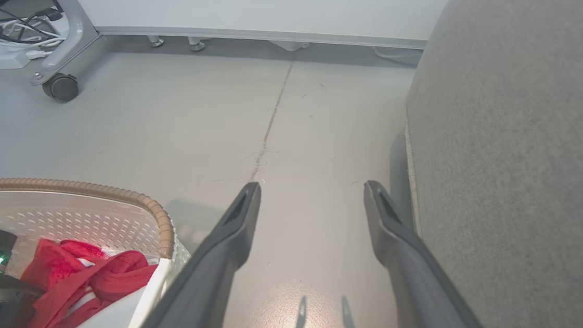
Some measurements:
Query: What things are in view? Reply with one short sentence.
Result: In view are a basket with red fabric in it, a caster wheel, some cables, a grey upholstered surface, a white panel, the floor and the gripper's two fingers.
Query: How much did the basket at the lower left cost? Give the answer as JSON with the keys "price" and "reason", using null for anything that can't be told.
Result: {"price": null, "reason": "The photo doesn't show what the basket cost."}
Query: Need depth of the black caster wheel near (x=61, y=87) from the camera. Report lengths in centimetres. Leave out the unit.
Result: 51.6
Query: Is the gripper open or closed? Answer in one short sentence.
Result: The gripper is open.
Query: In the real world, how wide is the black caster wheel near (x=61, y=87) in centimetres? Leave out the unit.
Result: 6.1
